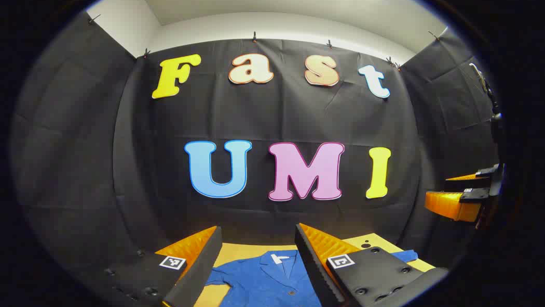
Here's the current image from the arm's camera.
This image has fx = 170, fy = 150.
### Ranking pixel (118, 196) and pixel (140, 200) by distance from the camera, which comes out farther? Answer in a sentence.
Pixel (140, 200) is further.

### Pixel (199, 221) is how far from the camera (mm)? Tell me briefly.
Roughly 728 mm from the viewpoint.

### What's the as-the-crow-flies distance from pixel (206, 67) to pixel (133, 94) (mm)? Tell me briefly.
Somewhere around 486 mm.

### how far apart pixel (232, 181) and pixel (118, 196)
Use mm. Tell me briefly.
Estimated: 638 mm.

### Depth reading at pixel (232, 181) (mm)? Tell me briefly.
731 mm, roughly.

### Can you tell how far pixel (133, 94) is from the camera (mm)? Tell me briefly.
Around 666 mm.

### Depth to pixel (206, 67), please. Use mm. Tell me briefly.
Around 729 mm.

